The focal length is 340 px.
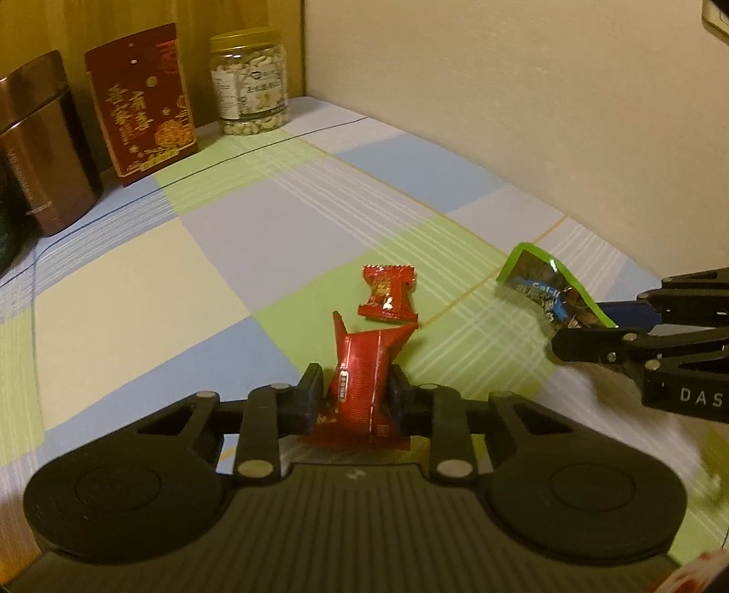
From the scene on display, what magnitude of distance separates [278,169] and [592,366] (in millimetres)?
326

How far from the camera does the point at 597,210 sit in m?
0.27

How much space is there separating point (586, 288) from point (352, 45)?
42.1 centimetres

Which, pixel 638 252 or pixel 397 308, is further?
pixel 638 252

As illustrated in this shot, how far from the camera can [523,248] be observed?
0.531 ft

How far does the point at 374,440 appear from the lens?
0.425 feet

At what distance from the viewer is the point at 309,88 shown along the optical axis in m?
0.50

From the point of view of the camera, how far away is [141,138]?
0.983 feet

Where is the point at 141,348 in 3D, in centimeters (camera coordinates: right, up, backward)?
(-13.5, -3.8, -18.4)

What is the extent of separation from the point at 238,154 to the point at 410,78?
226 millimetres

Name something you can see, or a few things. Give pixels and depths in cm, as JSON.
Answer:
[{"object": "red snack packet", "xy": [364, 388], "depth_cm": 13.6}, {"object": "checked tablecloth", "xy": [227, 256], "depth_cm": 24.0}]

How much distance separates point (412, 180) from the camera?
1.037 feet

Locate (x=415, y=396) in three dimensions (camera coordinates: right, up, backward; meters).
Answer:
(0.020, -0.035, -0.107)

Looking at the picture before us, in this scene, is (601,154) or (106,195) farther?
(106,195)

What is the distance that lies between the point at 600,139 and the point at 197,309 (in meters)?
0.36

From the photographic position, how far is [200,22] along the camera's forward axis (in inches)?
12.59

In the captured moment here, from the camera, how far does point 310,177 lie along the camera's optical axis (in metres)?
0.32

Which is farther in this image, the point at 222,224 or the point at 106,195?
the point at 106,195
